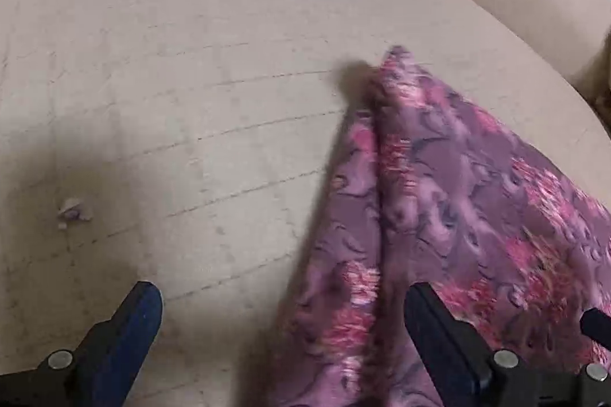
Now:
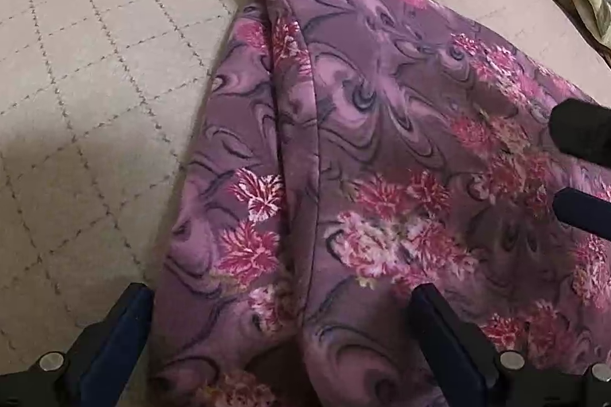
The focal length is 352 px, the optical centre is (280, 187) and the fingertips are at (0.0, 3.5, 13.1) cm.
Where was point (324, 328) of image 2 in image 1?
[405, 392]
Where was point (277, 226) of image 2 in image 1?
[373, 310]
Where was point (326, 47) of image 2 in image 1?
[427, 168]
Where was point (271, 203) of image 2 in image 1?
[371, 291]
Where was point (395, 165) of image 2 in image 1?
[464, 273]
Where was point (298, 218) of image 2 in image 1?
[394, 306]
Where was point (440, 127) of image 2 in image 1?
[496, 244]
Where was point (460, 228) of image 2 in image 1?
[500, 326]
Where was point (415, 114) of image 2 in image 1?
[480, 232]
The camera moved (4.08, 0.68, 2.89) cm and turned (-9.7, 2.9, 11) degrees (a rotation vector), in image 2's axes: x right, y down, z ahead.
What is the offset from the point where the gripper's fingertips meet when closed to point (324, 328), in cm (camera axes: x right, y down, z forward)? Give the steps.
Same point in image 1: (405, 392)
Lens distortion: too large to triangulate
Depth by eye ~ 9.7 cm
Right of the camera ~ 1.3 cm
Down from the camera ~ 4.1 cm
Offset = (right, down, depth) - fingertips = (1.3, 4.1, 9.7) - (0.0, 3.5, 13.1) = (1.3, 0.6, -3.4) cm
Would the fingertips close on that exact spot? maybe
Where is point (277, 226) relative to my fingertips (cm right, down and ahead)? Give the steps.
Same point in image 1: (373, 310)
Lens distortion: too large to triangulate
Depth by eye ~ 12.3 cm
Right of the camera = (x - centre x) * depth / focal length = (277 - 280) * 12.3 / 352 = -0.1 cm
Down from the camera = (y - centre y) * depth / focal length = (226 - 187) * 12.3 / 352 = 1.4 cm
Offset = (right, down, depth) - fingertips = (-0.1, 1.4, 12.3) - (0.0, 3.5, 13.1) = (-0.1, -2.1, -0.8) cm
Would the fingertips close on that exact spot? no
